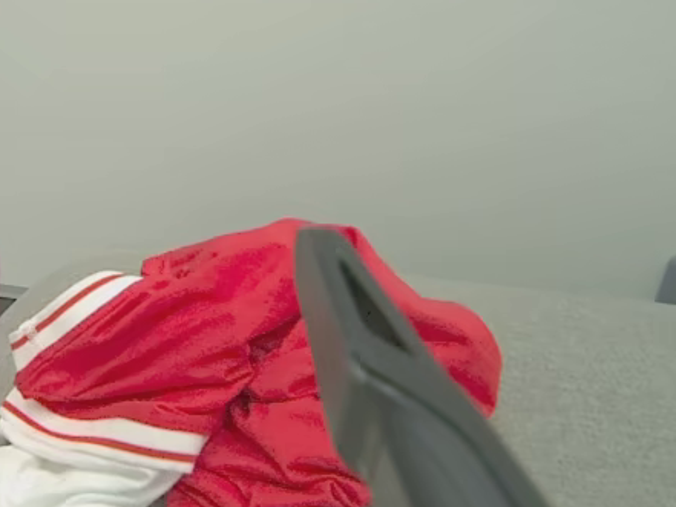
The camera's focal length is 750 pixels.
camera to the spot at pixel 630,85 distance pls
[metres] 0.77 m
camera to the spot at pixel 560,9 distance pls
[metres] 0.73 m
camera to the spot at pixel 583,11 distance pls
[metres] 0.73 m
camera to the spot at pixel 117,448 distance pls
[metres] 0.31 m
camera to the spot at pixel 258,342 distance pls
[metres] 0.34 m
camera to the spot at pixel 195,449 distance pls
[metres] 0.32 m
